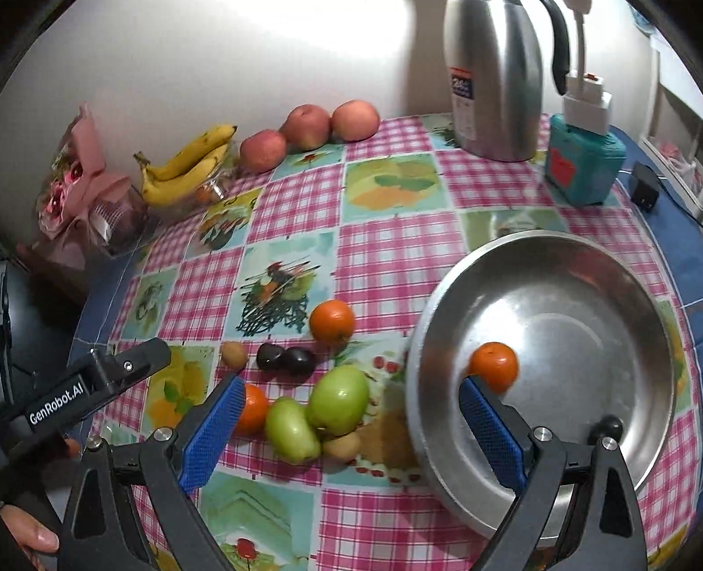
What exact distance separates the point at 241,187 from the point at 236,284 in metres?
0.21

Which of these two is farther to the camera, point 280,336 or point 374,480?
point 280,336

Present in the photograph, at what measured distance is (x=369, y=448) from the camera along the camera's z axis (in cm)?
17.2

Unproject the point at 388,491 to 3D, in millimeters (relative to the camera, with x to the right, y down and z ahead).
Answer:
(26, 143, 150)

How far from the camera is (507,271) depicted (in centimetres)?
19.8

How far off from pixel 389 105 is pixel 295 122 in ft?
0.52

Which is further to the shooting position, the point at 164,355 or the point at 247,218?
the point at 247,218

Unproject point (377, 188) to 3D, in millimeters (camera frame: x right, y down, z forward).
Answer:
(30, -115, 308)

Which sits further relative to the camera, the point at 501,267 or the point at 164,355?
the point at 501,267

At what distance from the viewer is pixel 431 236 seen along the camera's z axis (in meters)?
0.25

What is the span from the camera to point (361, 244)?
271 mm

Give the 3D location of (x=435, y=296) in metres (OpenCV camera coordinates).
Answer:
(0.059, 0.007, 0.185)

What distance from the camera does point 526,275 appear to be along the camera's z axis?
198 millimetres

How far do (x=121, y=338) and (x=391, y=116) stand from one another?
0.58 metres

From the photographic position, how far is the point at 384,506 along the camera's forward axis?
14.4 centimetres

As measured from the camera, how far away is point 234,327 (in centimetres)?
26.4

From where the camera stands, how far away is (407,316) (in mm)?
219

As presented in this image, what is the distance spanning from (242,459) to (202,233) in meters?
0.32

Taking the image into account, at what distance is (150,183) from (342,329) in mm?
472

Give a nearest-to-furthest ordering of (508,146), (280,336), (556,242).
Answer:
(556,242) → (280,336) → (508,146)

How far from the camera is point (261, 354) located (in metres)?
0.21

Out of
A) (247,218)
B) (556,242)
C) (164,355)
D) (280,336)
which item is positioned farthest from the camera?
(247,218)

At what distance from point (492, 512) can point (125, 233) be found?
757 mm
